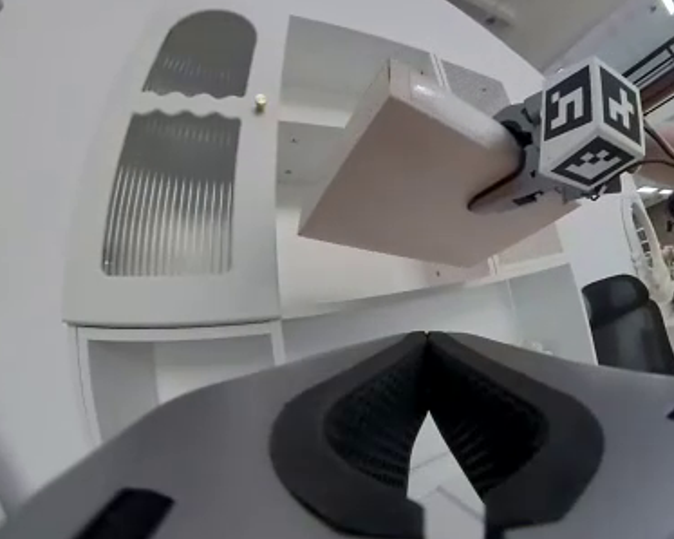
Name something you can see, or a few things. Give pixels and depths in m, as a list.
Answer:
- box [398,179]: 0.256 m

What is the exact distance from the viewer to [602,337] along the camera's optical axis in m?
0.710

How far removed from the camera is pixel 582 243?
2.904ft

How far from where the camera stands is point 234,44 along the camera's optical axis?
41.4cm

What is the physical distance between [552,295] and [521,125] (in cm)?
59.0

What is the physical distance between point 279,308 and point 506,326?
2.215 feet

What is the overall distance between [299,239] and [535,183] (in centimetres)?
51.2

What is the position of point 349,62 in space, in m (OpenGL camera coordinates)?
(-0.001, 0.521, -0.583)

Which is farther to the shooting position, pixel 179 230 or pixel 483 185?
pixel 179 230

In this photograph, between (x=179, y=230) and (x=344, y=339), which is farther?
(x=344, y=339)

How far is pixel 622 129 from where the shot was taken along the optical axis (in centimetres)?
10.0

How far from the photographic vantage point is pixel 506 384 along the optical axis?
67mm

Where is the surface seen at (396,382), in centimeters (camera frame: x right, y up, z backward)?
(1.9, -4.1, -9.6)

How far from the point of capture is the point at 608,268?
0.914 m

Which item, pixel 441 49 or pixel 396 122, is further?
pixel 441 49

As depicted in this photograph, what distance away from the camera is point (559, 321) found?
0.577 metres

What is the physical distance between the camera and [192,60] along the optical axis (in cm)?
39.4

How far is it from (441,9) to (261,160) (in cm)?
147.4
